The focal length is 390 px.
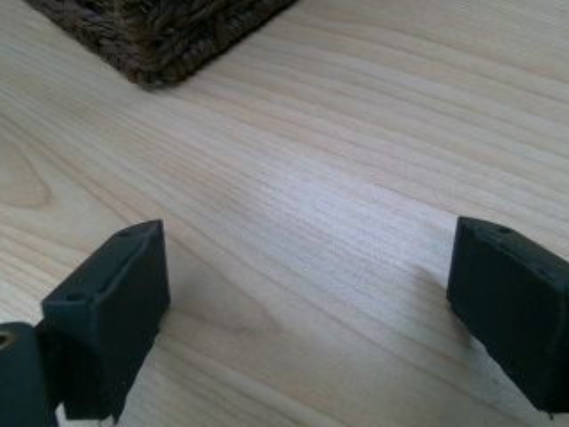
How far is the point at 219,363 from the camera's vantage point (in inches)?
4.23

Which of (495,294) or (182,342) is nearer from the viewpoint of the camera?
(495,294)

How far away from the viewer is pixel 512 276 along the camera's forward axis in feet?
0.241

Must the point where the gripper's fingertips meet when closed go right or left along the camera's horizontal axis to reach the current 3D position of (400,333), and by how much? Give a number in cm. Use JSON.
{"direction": "right", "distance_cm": 2.7}

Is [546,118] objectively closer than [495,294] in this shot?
No

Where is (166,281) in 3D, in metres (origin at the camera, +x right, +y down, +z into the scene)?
(-0.028, 0.016, 0.092)

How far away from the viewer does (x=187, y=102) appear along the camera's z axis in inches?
6.11

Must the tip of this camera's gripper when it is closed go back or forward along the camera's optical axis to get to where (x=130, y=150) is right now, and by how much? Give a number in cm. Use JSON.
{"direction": "forward", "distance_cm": 3.1}

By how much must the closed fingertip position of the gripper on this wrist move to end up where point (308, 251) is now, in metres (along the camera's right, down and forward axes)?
(0.001, 0.006, 0.011)

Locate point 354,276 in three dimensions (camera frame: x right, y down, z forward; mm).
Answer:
(22, 19, 119)

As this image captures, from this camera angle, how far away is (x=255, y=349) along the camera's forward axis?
109 mm

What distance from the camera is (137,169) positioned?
0.139 metres

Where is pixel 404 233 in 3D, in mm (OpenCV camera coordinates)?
(39, 7, 126)

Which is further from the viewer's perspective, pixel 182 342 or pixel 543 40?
pixel 543 40

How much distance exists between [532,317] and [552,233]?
7.1 cm

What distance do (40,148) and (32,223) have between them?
0.032 meters

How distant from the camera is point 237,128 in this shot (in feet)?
0.486

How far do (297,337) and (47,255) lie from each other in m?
0.086

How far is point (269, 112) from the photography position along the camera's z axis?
0.152 meters

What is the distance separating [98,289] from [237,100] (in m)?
0.109

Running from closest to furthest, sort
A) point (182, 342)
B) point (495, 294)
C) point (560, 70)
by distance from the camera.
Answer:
1. point (495, 294)
2. point (182, 342)
3. point (560, 70)

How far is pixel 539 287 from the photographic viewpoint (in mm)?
67

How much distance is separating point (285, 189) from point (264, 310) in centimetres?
4.3

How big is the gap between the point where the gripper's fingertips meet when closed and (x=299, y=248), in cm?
1.3

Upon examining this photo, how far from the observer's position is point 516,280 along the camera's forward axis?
72mm

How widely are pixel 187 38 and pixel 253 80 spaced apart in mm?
30

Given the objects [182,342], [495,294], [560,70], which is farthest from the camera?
[560,70]
